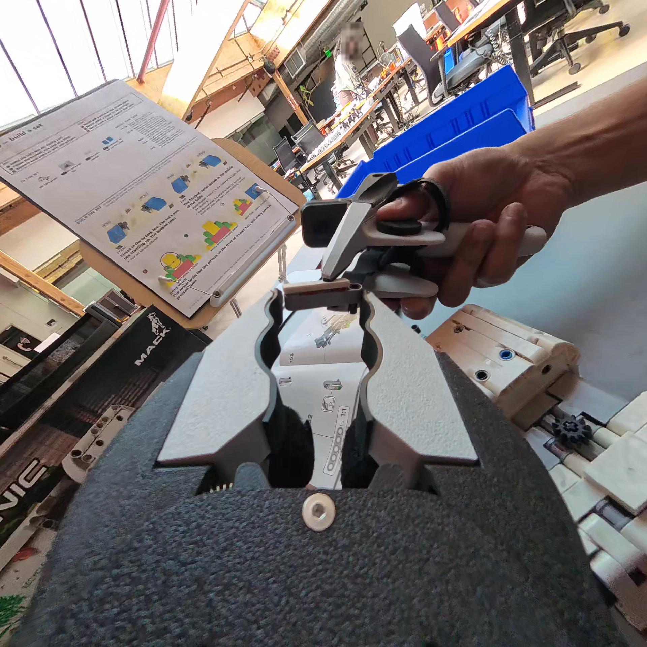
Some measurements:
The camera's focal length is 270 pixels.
> The spot at pixel column 510, row 330 is how far from the spot at pixel column 334, row 121?
(a) 470.7 centimeters
(b) 892.7 centimeters
(a) 470.7 centimeters
> Which has the larger distance to the camera, the spot at pixel column 297, row 471 or the spot at pixel column 334, row 121?
(a) the spot at pixel column 334, row 121
(b) the spot at pixel column 297, row 471
(a) the spot at pixel column 334, row 121
> What's the distance from my viewpoint to the spot at pixel column 415, row 175?
(a) 18.5 centimeters
(b) 39.2 centimeters
(b) 39.2 centimeters
> What is the direct line distance between the spot at pixel column 415, row 175 and the spot at pixel column 155, row 492?
(a) 45.1 centimeters
(b) 29.9 centimeters
(a) 45.1 centimeters
